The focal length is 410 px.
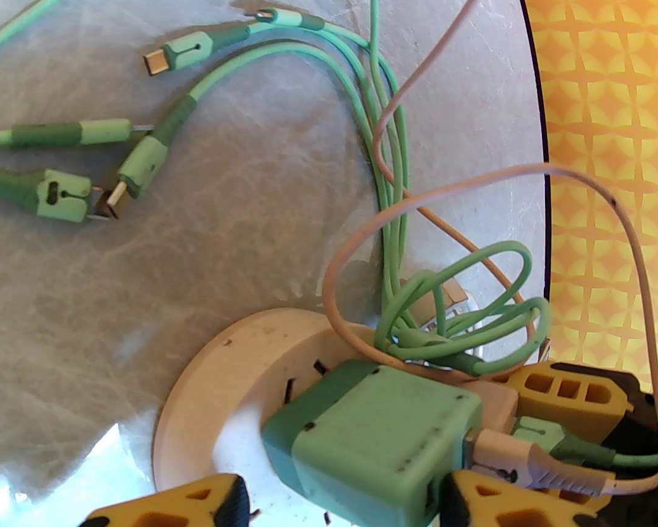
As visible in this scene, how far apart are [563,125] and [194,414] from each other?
565 mm

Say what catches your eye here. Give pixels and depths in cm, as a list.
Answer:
- green plug [375, 443]: 8.6 cm

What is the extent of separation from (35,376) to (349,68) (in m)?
0.154

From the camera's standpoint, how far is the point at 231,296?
0.124m

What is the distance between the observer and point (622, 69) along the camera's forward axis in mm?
380

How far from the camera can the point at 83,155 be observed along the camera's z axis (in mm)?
83

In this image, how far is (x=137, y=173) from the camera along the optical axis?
0.089 meters

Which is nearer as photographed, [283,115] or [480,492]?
[480,492]

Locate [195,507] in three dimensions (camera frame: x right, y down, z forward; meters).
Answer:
(-0.026, 0.047, 0.067)

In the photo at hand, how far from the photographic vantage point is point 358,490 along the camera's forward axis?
0.079 meters

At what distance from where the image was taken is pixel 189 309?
0.371 feet

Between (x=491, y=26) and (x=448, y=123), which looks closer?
(x=448, y=123)

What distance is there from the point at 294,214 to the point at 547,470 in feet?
0.369

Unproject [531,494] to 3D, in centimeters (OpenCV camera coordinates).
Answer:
(4.3, 4.9, 6.9)

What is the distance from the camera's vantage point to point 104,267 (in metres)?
0.092

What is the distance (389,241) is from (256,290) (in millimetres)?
74

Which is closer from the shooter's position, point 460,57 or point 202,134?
point 202,134

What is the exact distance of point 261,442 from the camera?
100mm
